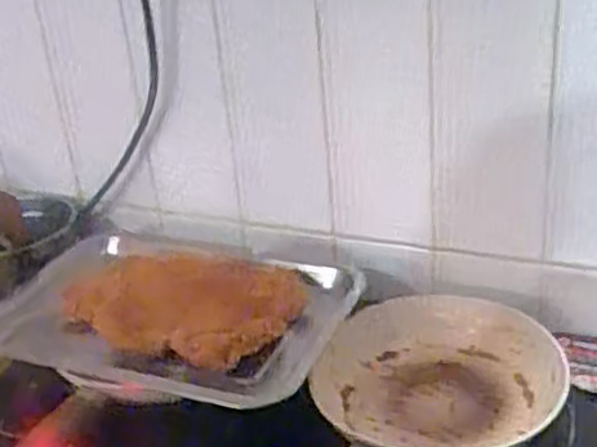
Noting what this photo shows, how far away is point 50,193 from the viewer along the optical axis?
97.0cm

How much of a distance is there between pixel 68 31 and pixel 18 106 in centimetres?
12.9

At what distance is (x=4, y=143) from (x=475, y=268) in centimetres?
55.1

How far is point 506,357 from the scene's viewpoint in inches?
28.22

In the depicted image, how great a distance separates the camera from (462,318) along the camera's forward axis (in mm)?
736

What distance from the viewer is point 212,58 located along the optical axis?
886 millimetres

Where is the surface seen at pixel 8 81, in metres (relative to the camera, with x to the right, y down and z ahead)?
(-0.314, -0.154, 0.932)

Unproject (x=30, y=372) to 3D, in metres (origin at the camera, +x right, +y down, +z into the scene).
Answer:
(-0.224, 0.125, 0.718)

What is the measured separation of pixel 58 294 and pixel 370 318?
290mm

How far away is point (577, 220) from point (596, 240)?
35 millimetres

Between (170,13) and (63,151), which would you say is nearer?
(170,13)

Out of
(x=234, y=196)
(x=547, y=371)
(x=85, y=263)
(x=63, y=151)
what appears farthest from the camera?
(x=234, y=196)

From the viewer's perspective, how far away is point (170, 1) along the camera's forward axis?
0.830 m

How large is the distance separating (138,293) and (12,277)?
150 millimetres

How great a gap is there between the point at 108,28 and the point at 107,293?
0.260 metres

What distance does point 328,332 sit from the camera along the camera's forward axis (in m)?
0.727

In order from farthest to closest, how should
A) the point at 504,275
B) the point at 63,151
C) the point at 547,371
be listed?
the point at 63,151, the point at 504,275, the point at 547,371

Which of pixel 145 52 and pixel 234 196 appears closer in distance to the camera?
pixel 145 52

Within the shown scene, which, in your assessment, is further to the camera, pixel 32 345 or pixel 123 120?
pixel 123 120

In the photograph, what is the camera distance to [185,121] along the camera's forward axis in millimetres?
968

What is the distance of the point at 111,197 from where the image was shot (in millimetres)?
951

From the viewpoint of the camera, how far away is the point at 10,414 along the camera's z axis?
0.733m

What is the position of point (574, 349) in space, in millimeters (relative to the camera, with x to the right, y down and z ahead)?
(244, 112, 730)
